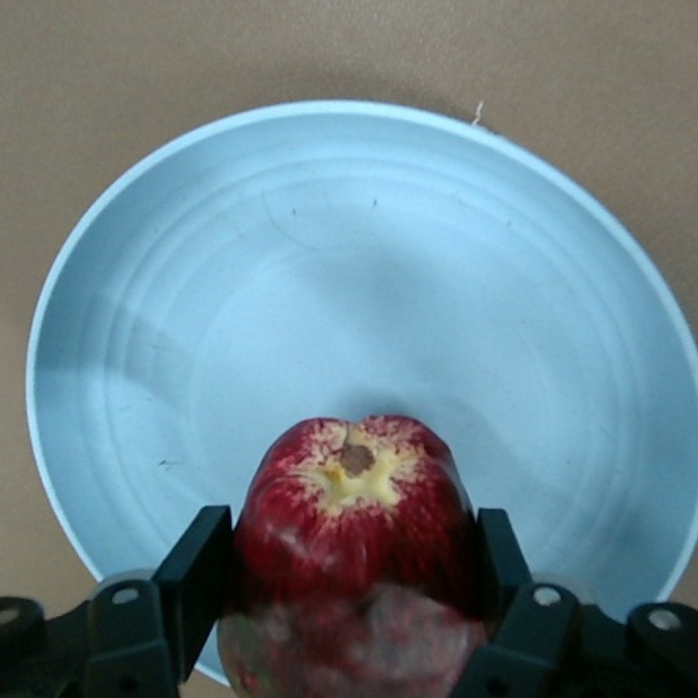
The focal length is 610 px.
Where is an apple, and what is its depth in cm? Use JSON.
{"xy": [352, 602], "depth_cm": 13.1}
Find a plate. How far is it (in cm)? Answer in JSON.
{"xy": [352, 260], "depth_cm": 18.4}
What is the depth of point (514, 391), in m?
0.190
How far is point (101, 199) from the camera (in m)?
0.156
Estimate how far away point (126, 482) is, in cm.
21.0
